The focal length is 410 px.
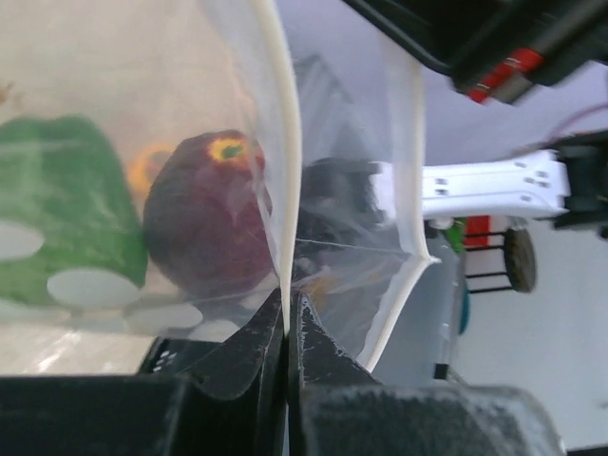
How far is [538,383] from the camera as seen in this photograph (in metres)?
2.125

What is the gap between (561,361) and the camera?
2.147 meters

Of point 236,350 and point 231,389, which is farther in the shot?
point 236,350

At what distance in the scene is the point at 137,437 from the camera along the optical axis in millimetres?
30

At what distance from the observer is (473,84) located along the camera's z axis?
115 millimetres

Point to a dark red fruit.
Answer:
(202, 218)

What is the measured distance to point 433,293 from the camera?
79.4 centimetres

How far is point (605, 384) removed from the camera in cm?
204.4

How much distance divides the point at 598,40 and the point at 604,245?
2.890m

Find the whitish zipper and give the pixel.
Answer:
(284, 143)

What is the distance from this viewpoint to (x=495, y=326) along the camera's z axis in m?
2.357

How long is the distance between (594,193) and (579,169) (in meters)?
0.027

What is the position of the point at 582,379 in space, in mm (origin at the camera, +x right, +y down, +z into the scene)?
(1449, 787, 2076)

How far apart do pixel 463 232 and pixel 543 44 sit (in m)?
0.882

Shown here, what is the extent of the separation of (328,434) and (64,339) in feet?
1.139

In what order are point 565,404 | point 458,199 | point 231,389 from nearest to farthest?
point 231,389 → point 458,199 → point 565,404

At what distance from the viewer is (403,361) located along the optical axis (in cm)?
67.3

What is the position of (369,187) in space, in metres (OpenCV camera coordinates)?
(0.062, -0.038, 0.390)

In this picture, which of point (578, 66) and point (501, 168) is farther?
point (501, 168)
